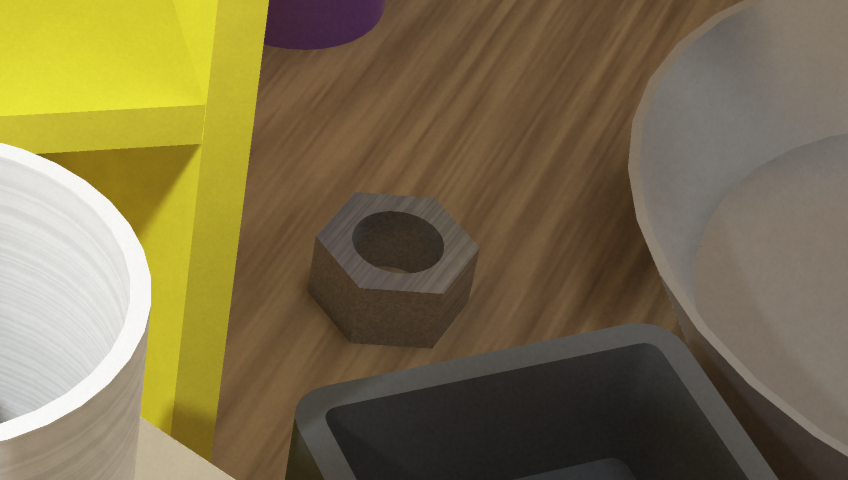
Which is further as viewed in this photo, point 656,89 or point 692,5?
point 692,5

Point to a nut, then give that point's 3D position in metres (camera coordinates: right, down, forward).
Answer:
[387,295], at (-0.010, 0.015, 0.627)

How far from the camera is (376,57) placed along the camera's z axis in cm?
73.4

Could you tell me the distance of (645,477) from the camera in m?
0.607

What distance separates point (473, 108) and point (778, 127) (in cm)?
9.2

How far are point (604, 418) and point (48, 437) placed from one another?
0.297m

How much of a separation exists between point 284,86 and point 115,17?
0.806 ft

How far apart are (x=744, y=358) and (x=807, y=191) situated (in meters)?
0.080

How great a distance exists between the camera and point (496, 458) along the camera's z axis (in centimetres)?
59.6

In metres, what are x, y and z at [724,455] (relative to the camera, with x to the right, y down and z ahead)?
(0.071, 0.051, 0.567)

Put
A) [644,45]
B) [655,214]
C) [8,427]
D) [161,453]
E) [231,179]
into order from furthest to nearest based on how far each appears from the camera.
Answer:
[644,45]
[655,214]
[231,179]
[161,453]
[8,427]

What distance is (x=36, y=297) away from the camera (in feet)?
1.236

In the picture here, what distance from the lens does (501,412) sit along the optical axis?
584mm

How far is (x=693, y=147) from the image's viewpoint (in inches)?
26.99

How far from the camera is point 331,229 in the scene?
0.640 m

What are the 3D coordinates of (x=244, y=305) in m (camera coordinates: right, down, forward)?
(-0.048, 0.018, 0.643)

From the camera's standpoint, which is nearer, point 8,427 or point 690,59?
point 8,427

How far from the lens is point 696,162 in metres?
0.687
